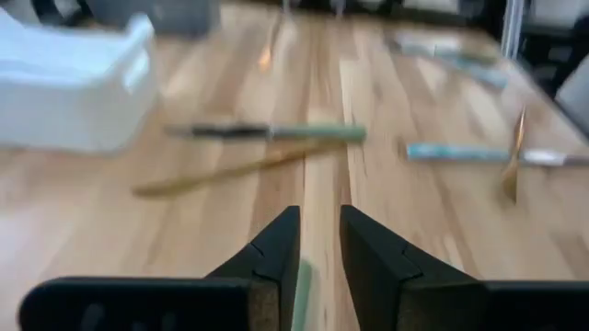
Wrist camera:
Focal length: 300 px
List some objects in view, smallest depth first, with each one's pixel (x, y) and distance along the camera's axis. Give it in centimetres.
1. white plastic basket: [61, 88], 22.3 cm
2. small wooden brush: [167, 188], 25.7 cm
3. small wooden brush: [509, 177], 30.6 cm
4. blue handled tool: [415, 152], 31.2 cm

